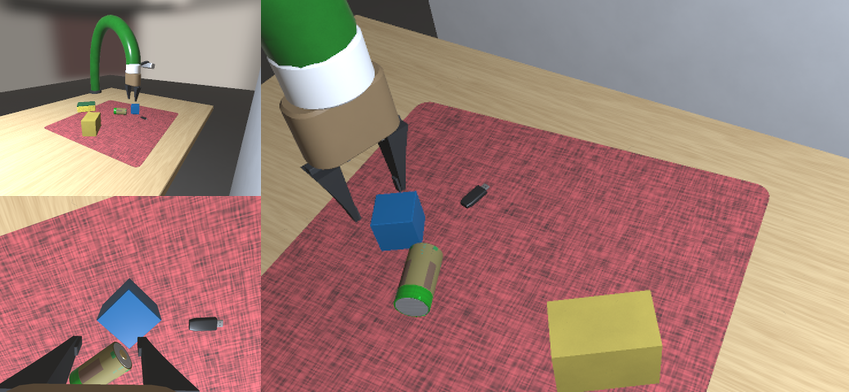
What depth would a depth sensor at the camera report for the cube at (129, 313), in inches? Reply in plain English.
Depth: 7.4 in.
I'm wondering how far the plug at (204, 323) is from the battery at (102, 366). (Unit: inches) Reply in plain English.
Looks like 4.5 in.
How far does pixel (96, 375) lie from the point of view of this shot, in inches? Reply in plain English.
Somewhere near 8.5 in.
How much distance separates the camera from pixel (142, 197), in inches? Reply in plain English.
Roughly 7.8 in from the viewpoint.
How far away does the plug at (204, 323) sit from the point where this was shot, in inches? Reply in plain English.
Roughly 8.9 in.
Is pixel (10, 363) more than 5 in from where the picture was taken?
Yep
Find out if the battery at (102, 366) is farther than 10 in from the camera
Nope
